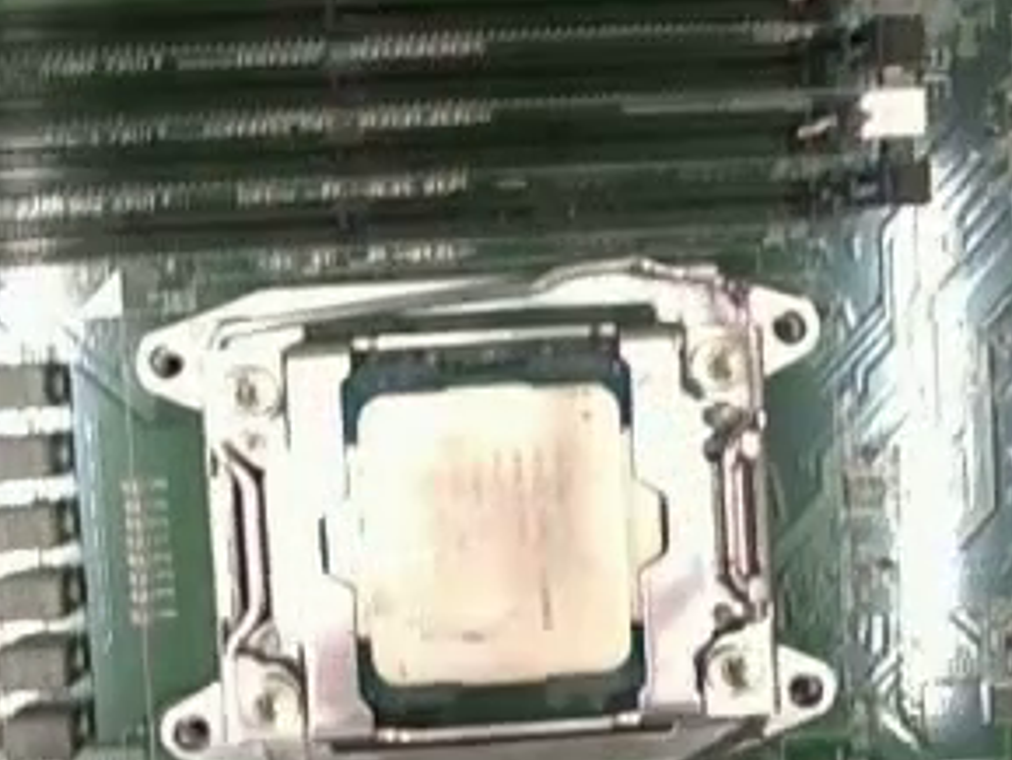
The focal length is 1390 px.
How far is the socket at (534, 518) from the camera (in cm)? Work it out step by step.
Physical span ≈ 8.3 cm
Edge pixels: (214, 536), (766, 505)
Apparent span = √((766 - 214)² + (536 - 505)²) = 553 px
Depth = focal length × physical span / apparent span = 1390 × 8.3 / 553 = 20.9 cm
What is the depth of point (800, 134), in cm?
21.1
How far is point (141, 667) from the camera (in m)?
0.212
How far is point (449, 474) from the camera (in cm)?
20.5
